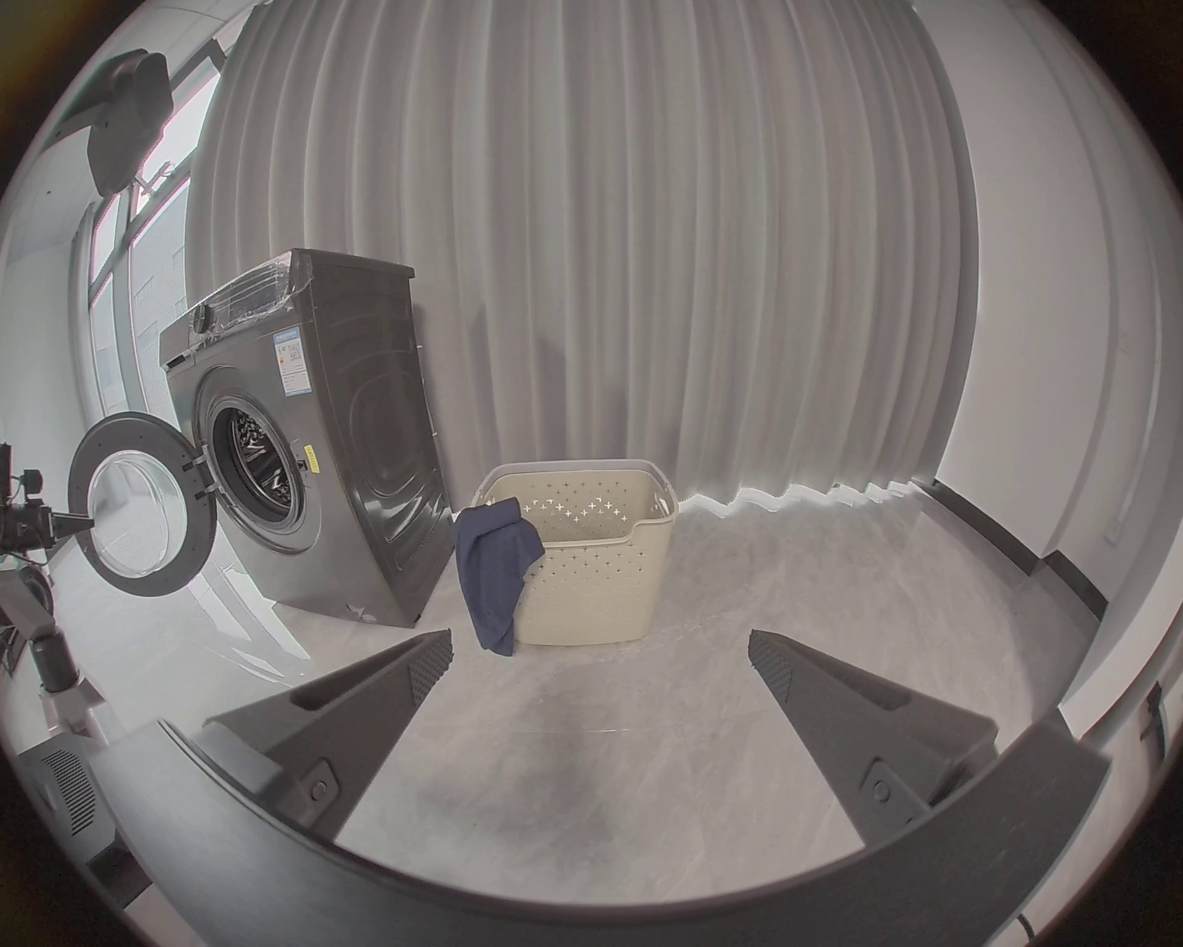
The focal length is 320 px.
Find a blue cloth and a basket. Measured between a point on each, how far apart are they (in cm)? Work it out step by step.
Blue cloth: at (499, 544), depth ~ 49.0 cm
Basket: at (601, 518), depth ~ 80.7 cm
Gap in the image plane ~ 17.2 cm
Depth gap = 80.7 - 49.0 = 31.7 cm
Straight-line distance = sqrt(gap in the image plane**2 + depth gap**2) = sqrt(17.2**2 + 31.7**2) = 36.1 cm
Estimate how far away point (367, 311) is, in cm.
53.2
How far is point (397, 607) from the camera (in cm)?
65.2
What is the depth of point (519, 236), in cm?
81.6
